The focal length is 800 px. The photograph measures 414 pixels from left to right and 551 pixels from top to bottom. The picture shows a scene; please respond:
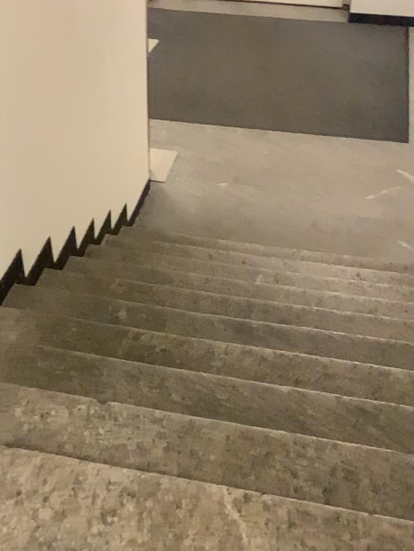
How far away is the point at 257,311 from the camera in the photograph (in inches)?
125

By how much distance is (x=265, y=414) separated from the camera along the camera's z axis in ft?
7.18

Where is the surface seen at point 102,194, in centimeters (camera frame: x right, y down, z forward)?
(-56, -43, 429)

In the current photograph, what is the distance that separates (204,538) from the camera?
1553mm

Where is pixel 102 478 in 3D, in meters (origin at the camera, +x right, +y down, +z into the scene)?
(-0.22, 0.42, 1.65)

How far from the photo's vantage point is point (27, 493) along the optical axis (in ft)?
5.29

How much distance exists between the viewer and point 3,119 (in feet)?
9.20

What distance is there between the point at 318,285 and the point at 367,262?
2.19 ft

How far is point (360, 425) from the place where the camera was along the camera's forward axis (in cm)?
217

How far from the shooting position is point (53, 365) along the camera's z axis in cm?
234

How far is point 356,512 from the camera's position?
1.62 meters

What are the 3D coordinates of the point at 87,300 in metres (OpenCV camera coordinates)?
(-0.46, 0.10, 3.04)

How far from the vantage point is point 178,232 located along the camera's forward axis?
450 cm
